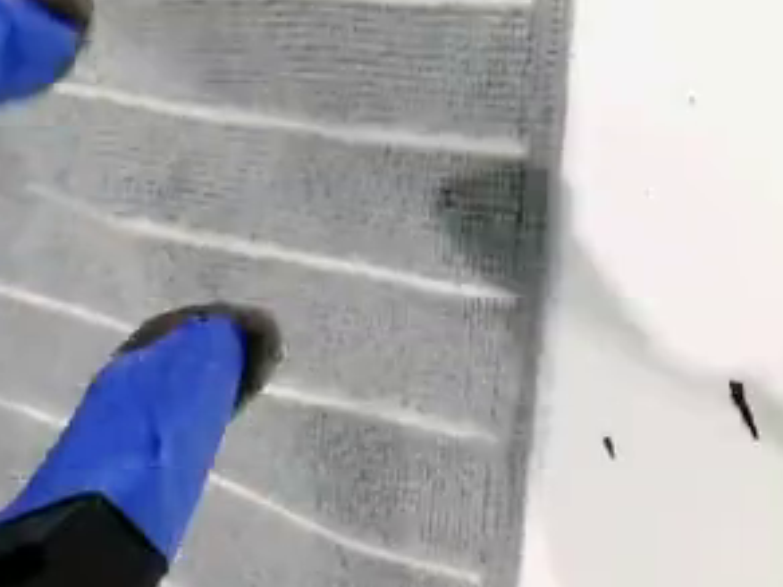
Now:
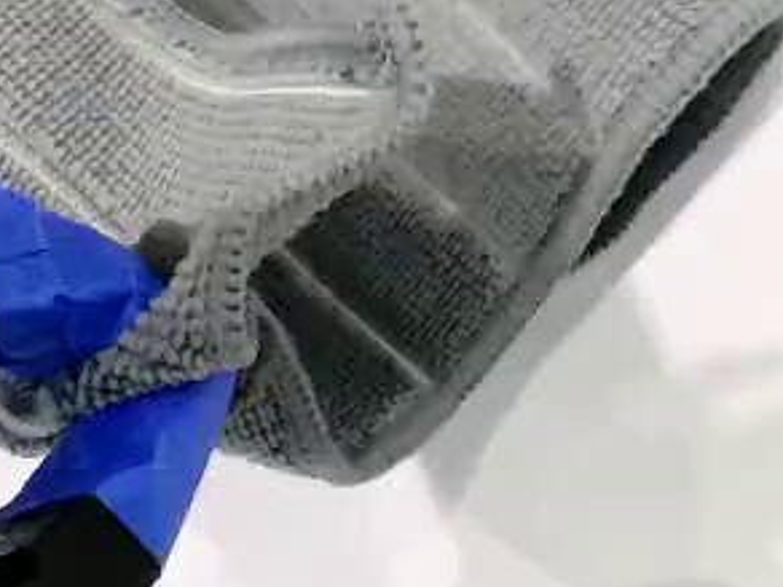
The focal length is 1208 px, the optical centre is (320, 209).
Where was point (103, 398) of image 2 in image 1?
moved
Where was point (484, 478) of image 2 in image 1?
out of view
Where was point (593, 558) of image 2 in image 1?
out of view
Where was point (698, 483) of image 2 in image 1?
out of view
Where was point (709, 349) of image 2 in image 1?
out of view
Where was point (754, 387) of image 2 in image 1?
out of view
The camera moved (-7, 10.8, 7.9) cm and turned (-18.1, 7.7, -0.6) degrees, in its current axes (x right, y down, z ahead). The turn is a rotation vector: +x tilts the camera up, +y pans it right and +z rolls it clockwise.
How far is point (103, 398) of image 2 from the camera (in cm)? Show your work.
Same point in image 1: it moved, so can't triangulate
Estimated depth ≈ 12.1 cm
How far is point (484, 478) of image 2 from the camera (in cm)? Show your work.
Same point in image 1: out of view, so can't triangulate
Estimated depth ≈ 20.7 cm
